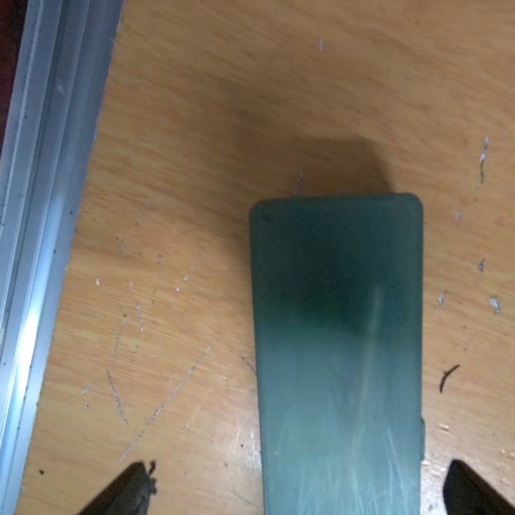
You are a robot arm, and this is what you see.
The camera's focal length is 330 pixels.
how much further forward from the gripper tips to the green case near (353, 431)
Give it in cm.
2.3 cm
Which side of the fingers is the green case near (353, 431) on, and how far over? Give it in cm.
2.4 cm right
